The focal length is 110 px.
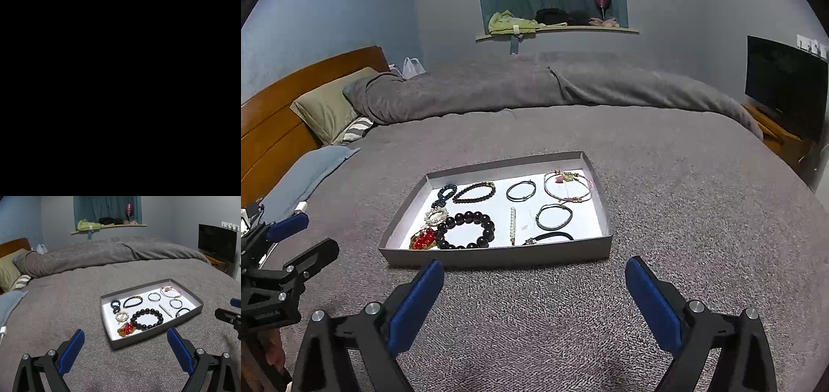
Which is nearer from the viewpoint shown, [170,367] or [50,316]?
[170,367]

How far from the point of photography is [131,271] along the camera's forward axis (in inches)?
23.67

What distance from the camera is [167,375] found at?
14.7cm

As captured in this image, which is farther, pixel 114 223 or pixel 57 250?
pixel 114 223

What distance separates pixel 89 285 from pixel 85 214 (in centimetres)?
243.5

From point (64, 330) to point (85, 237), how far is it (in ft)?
7.082

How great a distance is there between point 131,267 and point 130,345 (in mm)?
513

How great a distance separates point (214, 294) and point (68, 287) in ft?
2.315

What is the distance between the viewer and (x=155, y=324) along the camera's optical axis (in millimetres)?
254

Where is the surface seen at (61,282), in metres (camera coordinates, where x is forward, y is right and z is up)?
(0.590, -0.362, 0.076)

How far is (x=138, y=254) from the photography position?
0.745m

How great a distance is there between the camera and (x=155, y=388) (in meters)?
0.130

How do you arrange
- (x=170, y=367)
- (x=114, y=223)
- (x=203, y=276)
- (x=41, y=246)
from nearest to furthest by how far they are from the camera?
(x=170, y=367) < (x=203, y=276) < (x=41, y=246) < (x=114, y=223)

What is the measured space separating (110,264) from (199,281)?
589 mm

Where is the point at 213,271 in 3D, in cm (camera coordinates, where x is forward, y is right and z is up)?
(54.1, 65.4, 17.5)

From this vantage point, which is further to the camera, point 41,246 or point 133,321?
point 41,246

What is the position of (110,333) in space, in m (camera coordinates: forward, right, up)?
(0.240, -0.026, -0.092)

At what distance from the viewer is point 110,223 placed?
6.359ft

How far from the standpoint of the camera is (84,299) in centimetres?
40.7

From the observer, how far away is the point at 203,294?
13.44 inches

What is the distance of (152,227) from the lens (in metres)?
2.041

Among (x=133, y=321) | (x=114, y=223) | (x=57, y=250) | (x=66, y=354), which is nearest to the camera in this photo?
(x=66, y=354)

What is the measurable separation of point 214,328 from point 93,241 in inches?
53.14
